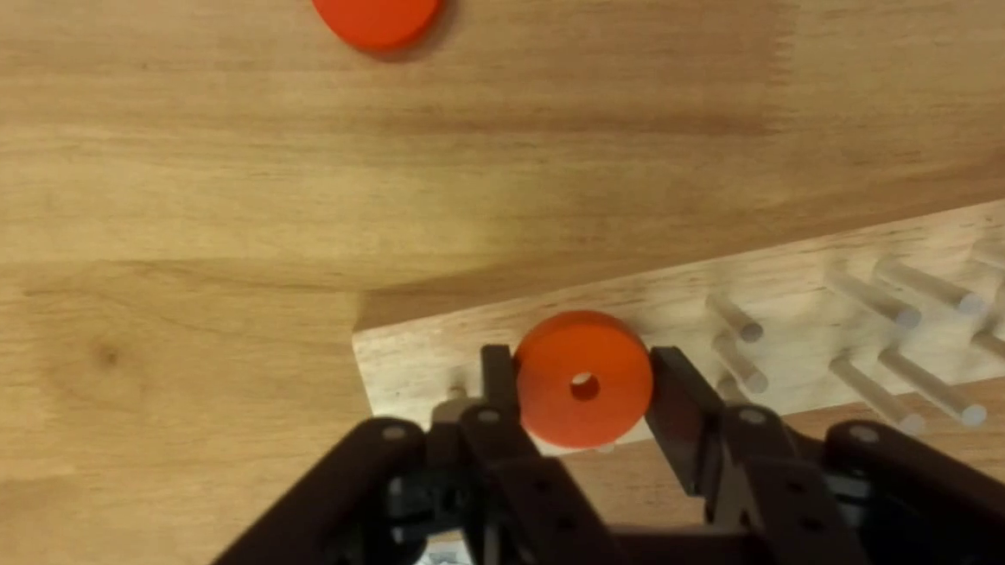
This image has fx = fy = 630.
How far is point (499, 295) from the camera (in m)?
0.195
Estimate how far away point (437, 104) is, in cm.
17.8
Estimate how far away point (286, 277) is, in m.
0.195
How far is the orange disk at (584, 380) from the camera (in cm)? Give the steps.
Physical span: about 3.3 cm
Edges: (579, 311), (590, 447)
Apparent span = sqrt((590 - 579)^2 + (447 - 311)^2) = 136 px
Distance = focal length * physical span / apparent span = 630 * 3.3 / 136 = 15.3 cm
